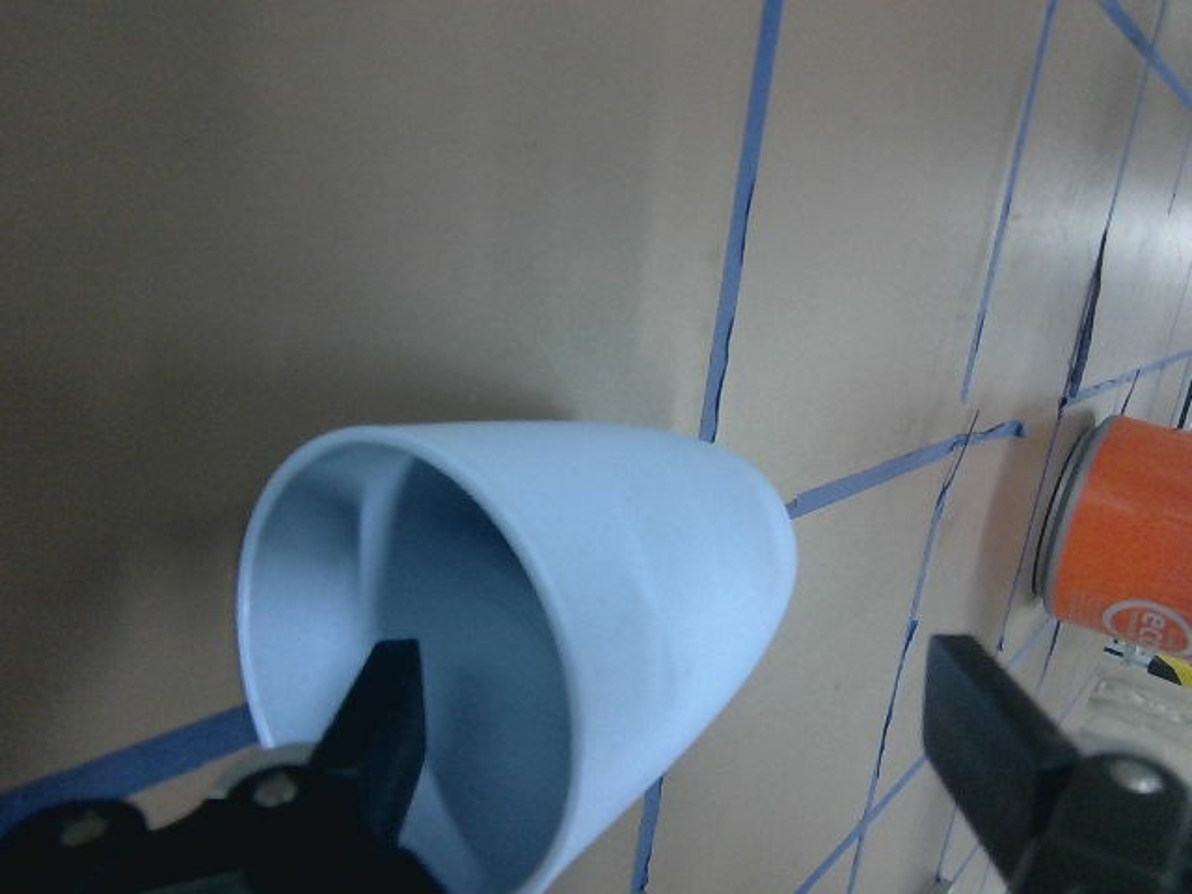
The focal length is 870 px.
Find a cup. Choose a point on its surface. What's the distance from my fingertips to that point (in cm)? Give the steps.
Where the fingertips would meet: at (673, 655), depth ~ 15.9 cm
Cup: at (589, 578), depth ~ 12.6 cm
Forward = object depth - fingertip depth = 12.6 - 15.9 = -3.3 cm
Right of the fingertips ~ -1.5 cm
Down from the fingertips ~ -1.9 cm
Total distance = sqrt(forward**2 + right**2 + down**2) = sqrt((-3.3)**2 + (-1.5)**2 + (-1.9)**2) = 4.1 cm
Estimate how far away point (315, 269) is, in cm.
15.5
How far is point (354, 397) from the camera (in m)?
0.168
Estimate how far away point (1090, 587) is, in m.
0.692
